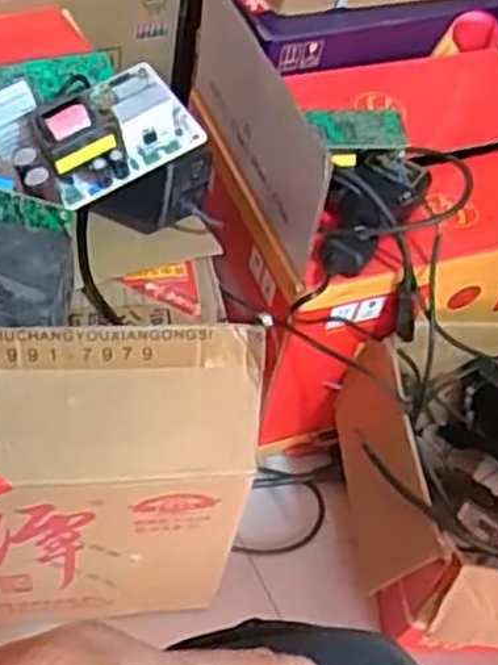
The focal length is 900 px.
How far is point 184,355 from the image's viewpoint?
0.60m

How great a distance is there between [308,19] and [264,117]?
0.650 feet

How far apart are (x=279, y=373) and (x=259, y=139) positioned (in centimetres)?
22.4

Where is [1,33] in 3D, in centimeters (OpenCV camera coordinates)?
(-27.7, -33.6, 97.8)

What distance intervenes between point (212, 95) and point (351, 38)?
19.3 centimetres

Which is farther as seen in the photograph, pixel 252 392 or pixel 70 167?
pixel 70 167

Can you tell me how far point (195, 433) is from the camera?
0.61 metres

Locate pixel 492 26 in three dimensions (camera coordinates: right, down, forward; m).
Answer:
(0.269, -0.341, 1.025)

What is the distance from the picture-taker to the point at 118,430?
60.3cm

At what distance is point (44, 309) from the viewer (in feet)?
1.97

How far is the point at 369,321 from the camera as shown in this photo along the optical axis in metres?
0.86

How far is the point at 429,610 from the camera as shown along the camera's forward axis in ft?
2.55

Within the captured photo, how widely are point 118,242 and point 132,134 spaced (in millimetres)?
104

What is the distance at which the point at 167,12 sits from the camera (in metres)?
1.06

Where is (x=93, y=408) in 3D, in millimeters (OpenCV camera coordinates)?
(-105, 51, 597)

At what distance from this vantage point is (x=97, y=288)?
2.305ft

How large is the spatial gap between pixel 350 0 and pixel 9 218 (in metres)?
0.50

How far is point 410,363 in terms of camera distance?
2.866ft

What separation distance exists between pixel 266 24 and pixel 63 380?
0.52 meters
